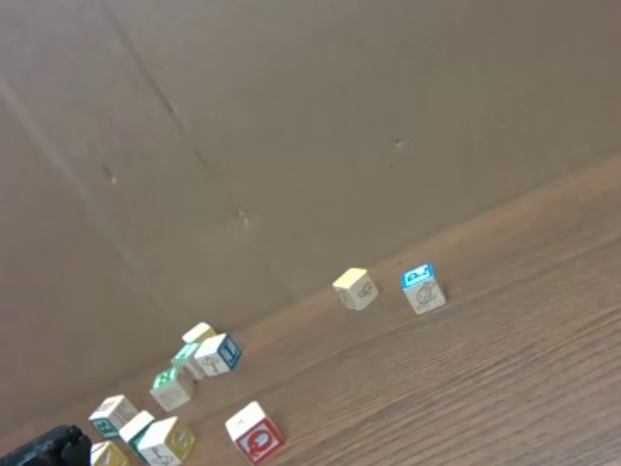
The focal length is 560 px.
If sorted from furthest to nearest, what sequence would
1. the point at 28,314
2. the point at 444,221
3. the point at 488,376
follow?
the point at 28,314
the point at 444,221
the point at 488,376

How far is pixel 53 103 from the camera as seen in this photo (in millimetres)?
610

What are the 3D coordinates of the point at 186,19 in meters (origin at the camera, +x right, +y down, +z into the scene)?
(-0.118, -0.208, 0.566)

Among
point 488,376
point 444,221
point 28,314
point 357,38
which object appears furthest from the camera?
point 28,314

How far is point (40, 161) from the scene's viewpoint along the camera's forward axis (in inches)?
25.05

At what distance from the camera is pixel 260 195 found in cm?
62.9

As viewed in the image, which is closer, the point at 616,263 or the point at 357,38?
the point at 616,263

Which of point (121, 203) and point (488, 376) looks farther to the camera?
point (121, 203)

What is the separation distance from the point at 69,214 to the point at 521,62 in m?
0.519

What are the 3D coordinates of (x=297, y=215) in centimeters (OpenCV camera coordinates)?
(-1.2, -1.9, 63.4)

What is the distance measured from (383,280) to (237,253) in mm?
176

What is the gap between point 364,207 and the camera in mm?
623

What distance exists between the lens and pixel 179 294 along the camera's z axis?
68.6 cm

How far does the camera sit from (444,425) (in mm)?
354

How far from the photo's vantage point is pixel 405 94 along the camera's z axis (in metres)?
0.573

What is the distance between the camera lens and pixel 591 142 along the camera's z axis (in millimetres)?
572

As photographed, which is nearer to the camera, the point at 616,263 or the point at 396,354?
the point at 616,263

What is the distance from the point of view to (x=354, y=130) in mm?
592

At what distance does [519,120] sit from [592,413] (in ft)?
1.181

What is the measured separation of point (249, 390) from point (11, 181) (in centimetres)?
35.4

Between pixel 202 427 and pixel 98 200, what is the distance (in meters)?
0.283

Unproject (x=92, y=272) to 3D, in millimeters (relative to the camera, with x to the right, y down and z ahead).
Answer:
(-252, 47, 685)

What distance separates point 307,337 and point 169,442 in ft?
0.533
